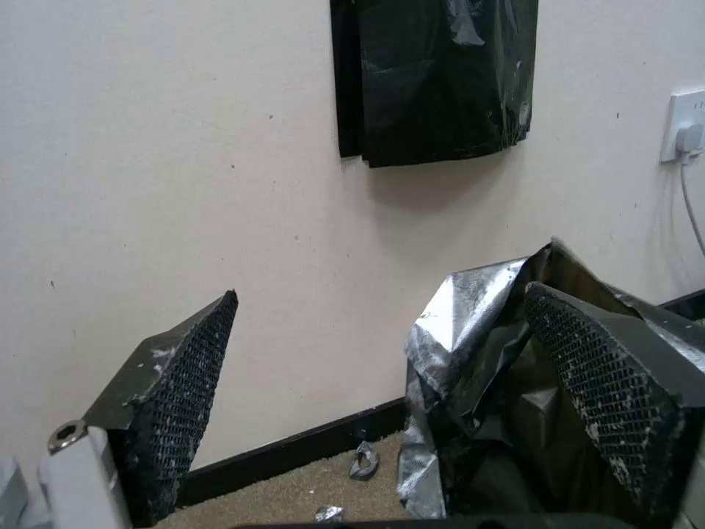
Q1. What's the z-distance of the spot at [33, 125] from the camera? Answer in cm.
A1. Measured from the camera, the spot at [33, 125] is 42.9 centimetres away.

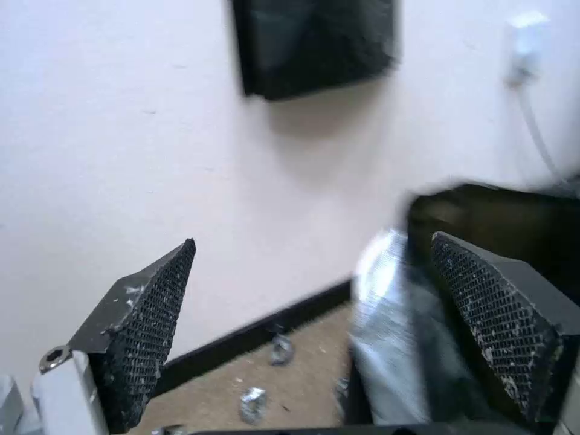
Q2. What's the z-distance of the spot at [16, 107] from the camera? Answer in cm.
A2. Measured from the camera, the spot at [16, 107] is 42.5 centimetres away.

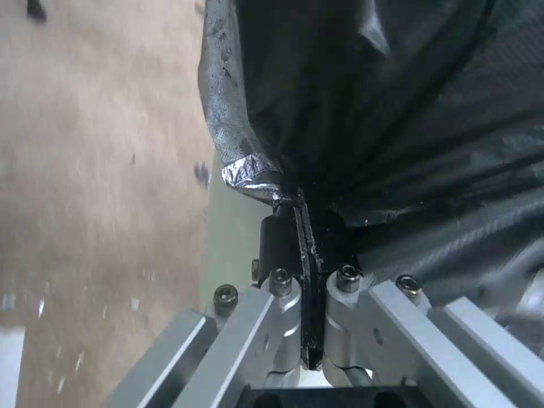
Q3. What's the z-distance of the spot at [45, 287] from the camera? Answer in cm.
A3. Measured from the camera, the spot at [45, 287] is 39.5 centimetres away.

